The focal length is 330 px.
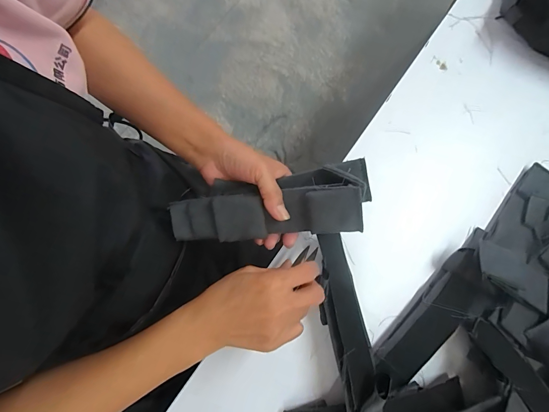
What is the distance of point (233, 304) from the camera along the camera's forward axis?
0.285 metres

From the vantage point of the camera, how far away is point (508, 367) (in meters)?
0.329

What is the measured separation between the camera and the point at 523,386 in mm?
323

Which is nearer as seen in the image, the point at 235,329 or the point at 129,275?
the point at 235,329

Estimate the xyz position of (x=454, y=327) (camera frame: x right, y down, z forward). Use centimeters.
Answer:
(20.5, 13.9, 37.4)

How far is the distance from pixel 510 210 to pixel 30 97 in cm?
49.8

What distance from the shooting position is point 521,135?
456mm

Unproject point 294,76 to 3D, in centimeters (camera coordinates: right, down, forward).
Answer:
(8.5, -55.4, 140.1)

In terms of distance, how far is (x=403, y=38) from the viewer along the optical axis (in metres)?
1.465

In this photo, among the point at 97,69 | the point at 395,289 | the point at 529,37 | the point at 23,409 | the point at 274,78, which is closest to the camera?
the point at 23,409

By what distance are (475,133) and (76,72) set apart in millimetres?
478

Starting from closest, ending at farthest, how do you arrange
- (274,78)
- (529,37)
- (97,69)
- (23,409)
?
(23,409) → (97,69) → (529,37) → (274,78)

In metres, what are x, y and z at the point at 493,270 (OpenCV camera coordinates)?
(0.233, 0.068, 0.347)

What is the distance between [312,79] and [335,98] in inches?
5.55

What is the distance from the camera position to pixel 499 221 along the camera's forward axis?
41.1cm

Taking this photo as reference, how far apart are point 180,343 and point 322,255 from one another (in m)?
0.170

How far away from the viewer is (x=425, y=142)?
0.452 metres

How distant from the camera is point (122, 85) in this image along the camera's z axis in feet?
1.038

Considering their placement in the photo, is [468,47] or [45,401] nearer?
[45,401]

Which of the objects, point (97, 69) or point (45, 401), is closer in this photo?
point (45, 401)

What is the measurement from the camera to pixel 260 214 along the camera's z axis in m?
0.318

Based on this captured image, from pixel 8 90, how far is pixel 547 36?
597mm

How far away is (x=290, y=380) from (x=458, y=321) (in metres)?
0.203
